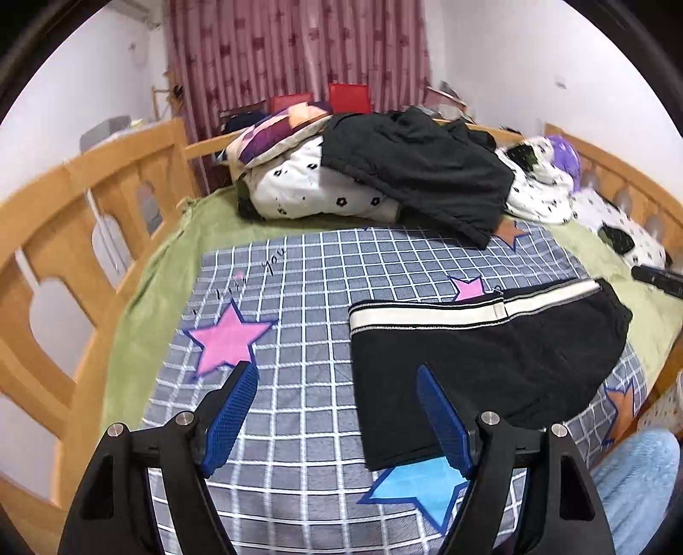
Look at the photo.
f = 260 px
distance camera to the spot at (342, 273): 545 millimeters
the spot at (226, 96) depth estimate: 1600 millimeters
distance camera to the spot at (280, 408): 335 millimeters
